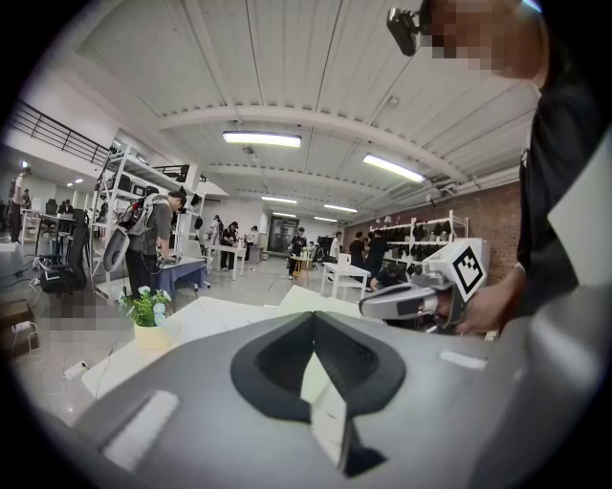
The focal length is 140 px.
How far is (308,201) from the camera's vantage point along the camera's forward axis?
15.826 feet

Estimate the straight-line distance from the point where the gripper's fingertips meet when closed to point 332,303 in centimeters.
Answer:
46.1

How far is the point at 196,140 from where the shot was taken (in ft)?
6.941

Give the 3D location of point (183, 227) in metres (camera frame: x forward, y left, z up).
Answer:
(2.685, 2.895, 0.334)

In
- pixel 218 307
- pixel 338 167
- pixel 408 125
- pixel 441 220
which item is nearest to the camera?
pixel 218 307

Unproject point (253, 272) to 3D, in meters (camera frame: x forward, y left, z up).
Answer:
(4.158, 1.672, -0.927)

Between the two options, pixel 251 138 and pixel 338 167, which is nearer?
pixel 251 138

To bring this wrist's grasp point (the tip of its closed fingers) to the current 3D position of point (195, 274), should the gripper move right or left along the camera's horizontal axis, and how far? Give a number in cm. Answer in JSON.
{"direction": "left", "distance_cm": 169.5}

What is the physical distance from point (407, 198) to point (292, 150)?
306.9 cm

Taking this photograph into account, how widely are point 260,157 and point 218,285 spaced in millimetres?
2934

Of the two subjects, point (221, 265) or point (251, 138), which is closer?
point (251, 138)

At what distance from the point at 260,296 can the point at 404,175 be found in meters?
3.425

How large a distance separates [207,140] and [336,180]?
3.121 m

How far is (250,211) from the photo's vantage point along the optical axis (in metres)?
5.082

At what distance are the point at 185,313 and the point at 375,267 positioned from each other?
3.692 meters

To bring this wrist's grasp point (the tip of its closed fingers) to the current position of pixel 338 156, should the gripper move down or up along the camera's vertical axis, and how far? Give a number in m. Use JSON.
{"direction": "up", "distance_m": 1.755}

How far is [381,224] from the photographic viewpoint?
440.5 cm

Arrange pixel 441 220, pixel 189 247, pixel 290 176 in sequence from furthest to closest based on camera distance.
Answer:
pixel 290 176, pixel 189 247, pixel 441 220

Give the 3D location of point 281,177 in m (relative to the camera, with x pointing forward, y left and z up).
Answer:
(3.543, 0.717, 1.709)

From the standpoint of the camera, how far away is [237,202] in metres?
5.024

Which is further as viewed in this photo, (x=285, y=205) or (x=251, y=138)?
(x=285, y=205)

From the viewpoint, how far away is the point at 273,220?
5161mm

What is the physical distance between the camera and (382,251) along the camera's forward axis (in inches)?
138.01

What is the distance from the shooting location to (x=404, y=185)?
2.995m

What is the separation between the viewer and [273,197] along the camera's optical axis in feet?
15.401

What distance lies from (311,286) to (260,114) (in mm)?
3700

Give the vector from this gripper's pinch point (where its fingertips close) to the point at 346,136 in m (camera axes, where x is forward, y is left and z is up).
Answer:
(1.860, -0.596, 1.767)
